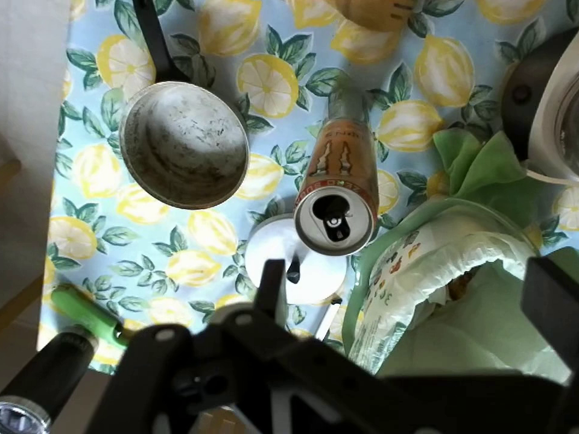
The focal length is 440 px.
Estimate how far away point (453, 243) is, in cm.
43.2
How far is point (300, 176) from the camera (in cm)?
61.3
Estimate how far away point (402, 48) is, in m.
0.527
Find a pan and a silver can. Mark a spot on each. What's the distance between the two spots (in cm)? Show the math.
Pan: at (183, 144), depth ≈ 59.9 cm
Silver can: at (348, 103), depth ≈ 48.0 cm
Gap across the image ≈ 21.8 cm
Depth gap = 59.9 - 48.0 = 11.9 cm
Distance = √(gap across the image² + depth gap²) = √(21.8² + 11.9²) = 24.8 cm
